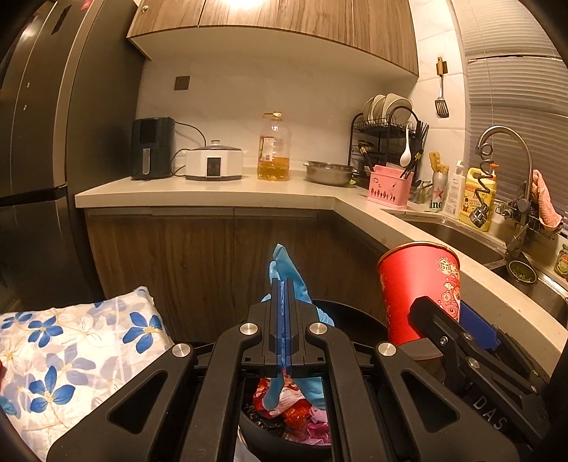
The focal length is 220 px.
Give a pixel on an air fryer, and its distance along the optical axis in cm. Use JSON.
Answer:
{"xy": [151, 149], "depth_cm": 80.8}

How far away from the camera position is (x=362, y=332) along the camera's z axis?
28.9cm

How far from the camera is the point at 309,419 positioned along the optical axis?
259 millimetres

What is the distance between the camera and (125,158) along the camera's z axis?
91.1 centimetres

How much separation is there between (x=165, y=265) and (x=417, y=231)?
2.581 feet

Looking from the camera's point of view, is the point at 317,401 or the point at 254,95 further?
the point at 254,95

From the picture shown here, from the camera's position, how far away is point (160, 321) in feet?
1.128

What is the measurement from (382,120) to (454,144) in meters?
0.374

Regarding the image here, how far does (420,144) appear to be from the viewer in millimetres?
880

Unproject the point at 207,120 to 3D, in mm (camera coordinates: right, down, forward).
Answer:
(-405, -608, 1036)

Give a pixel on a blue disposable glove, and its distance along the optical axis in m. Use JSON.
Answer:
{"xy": [284, 265], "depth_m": 0.131}

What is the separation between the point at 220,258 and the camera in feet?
2.447

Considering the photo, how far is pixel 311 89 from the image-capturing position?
1.079 meters

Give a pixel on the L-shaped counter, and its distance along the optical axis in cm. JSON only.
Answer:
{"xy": [212, 192], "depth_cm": 65.3}

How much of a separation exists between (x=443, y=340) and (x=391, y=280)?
75 mm

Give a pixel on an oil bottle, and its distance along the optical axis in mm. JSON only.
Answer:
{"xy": [273, 149], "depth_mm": 965}

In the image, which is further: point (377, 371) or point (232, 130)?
point (232, 130)

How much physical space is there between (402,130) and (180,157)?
1127 mm

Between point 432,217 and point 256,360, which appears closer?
point 256,360

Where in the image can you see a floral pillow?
[71, 355]

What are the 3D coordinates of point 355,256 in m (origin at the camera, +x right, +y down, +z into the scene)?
(0.218, 0.073, 0.631)

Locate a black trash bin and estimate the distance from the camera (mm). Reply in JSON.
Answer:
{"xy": [359, 313], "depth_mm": 293}

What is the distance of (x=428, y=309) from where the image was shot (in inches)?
4.03
